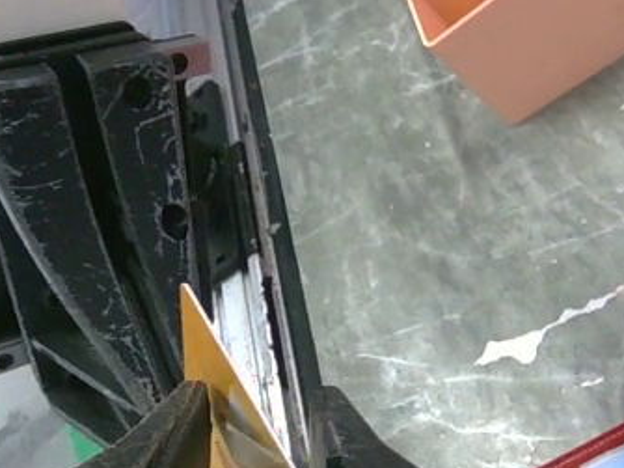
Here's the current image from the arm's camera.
[INFO] more remote of pixel (x=451, y=289) and pixel (x=349, y=416): pixel (x=451, y=289)
[INFO] pixel (x=611, y=165) camera depth (inches): 15.1
[INFO] point-to-point distance pixel (x=377, y=146)–pixel (x=444, y=43) (inches): 5.4
